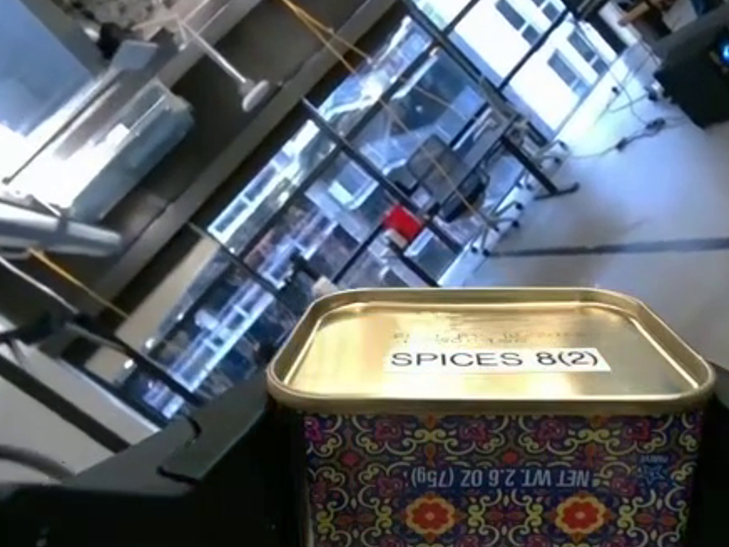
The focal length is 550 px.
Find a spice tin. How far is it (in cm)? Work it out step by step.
Pixel: (497, 405)
Edge pixels: (301, 436), (698, 436)
Size in the image = 698 - 301 = 397 px
Physical size: about 5.7 cm
Depth = focal length * physical size / size in the image = 550 * 5.7 / 397 = 7.9 cm
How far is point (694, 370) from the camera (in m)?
0.08
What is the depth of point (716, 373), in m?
0.09
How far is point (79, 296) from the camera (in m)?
4.54
